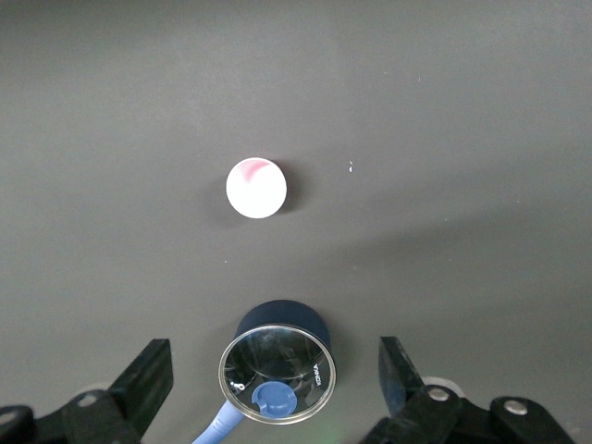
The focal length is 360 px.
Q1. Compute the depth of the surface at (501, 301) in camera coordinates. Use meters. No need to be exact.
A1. Its depth is about 0.57 m.

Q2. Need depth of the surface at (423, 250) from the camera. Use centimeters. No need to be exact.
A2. Estimated at 55 cm.

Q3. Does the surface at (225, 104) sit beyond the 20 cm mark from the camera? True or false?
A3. True.

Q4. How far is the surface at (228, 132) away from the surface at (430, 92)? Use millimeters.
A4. They're about 286 mm apart.

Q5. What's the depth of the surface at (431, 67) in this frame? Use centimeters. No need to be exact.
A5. About 48 cm from the camera.

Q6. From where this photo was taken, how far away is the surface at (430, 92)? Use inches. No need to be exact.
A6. Maybe 19 in.

